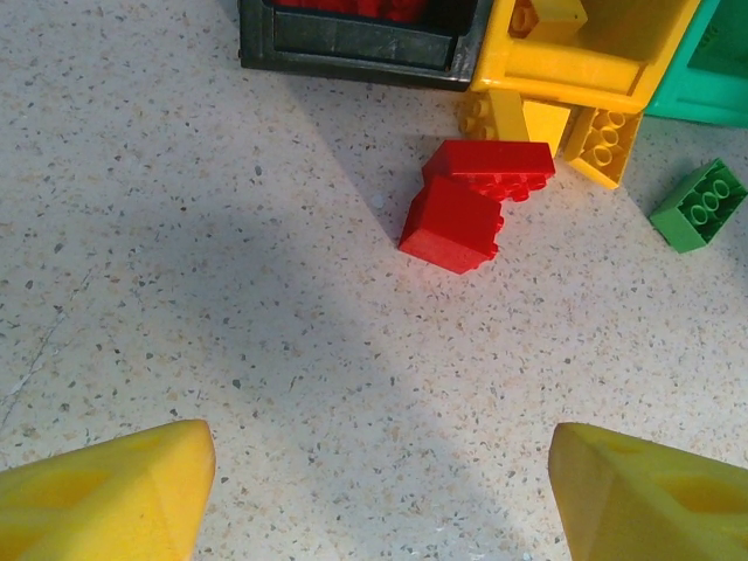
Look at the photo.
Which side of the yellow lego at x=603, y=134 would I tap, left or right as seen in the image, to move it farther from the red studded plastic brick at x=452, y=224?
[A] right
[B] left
[B]

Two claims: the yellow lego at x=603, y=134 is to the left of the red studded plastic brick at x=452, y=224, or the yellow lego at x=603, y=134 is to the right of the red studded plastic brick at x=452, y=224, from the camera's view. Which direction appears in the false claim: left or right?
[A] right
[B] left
[B]

